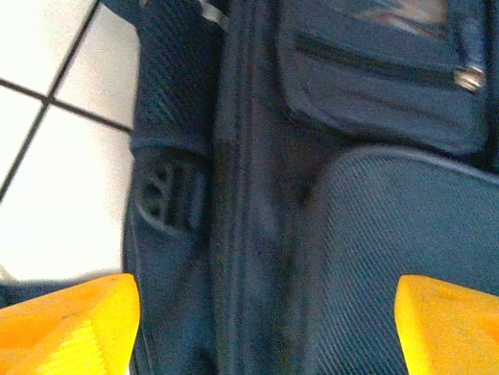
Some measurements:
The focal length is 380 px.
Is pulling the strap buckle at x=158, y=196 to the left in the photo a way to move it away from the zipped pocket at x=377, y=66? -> yes
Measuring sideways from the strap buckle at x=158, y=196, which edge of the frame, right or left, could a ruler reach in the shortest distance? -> left
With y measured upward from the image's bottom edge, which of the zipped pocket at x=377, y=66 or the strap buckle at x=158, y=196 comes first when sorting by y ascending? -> the strap buckle
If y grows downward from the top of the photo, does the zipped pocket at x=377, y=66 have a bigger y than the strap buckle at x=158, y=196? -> no
